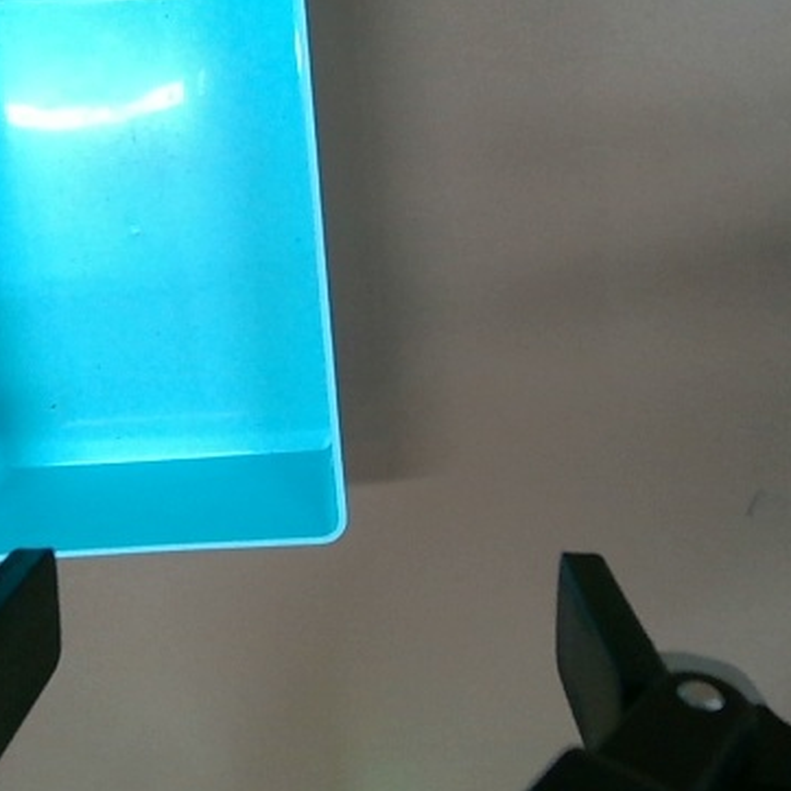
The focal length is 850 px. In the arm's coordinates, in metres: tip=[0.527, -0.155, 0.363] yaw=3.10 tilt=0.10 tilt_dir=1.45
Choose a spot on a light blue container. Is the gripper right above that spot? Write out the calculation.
Light blue container: at (71, 127)
Spot straight below the gripper: (349, 271)
Error right in the picture ≈ -0.166 m
Error up in the picture ≈ 0.092 m
Picture right, in the arm's axes = (cos(yaw), sin(yaw)) = (cos(3.10), sin(3.10)) = (-0.999, 0.042)
Picture up, in the arm's axes = (-sin(yaw), cos(yaw)) = (-0.042, -0.999)
Move = error right × picture right + error up × picture up = -0.166 × (-0.999, 0.042) + 0.092 × (-0.042, -0.999) = (0.162, -0.099) m
Target = tip + move = (0.527, -0.155) + (0.162, -0.099) = (0.689, -0.254) m
Length of the move = √(0.162² + (-0.099)²) = 0.190 m
Lined up (within 0.02 m)? 0.190 ≥ 0.02, so no
